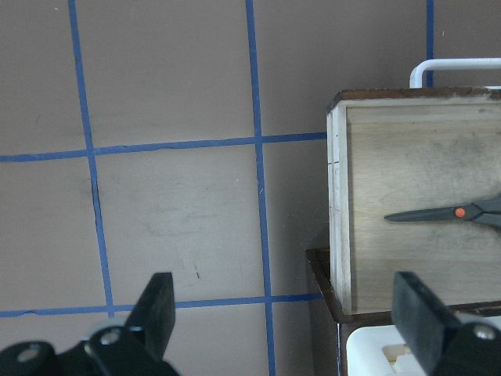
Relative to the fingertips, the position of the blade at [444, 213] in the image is higher.
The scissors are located 0.335 m from the end effector's fingertips.
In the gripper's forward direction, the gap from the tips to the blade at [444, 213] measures 0.242 m.
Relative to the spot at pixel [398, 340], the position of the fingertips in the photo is higher.
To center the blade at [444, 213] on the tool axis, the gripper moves 0.188 m to the right and 0.040 m down.
